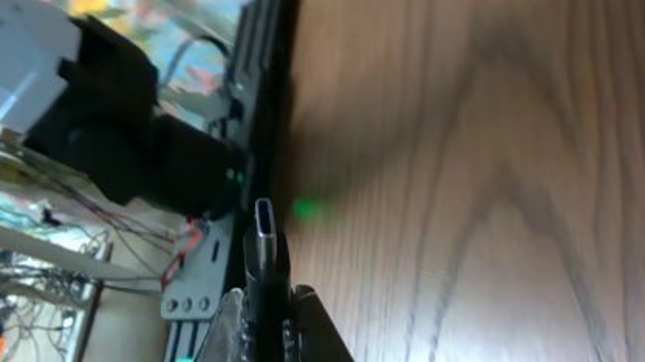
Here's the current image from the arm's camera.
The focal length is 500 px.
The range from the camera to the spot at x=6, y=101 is 23.9 centimetres.
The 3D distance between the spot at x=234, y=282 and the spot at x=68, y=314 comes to 246.9 centimetres.
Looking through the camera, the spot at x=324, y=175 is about 33.7 centimetres away.
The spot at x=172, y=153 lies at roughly 31.3 centimetres from the camera.
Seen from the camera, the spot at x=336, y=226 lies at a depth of 31.1 centimetres.
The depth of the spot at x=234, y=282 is 32.9 centimetres.
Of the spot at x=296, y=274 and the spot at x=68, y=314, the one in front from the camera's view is the spot at x=296, y=274.
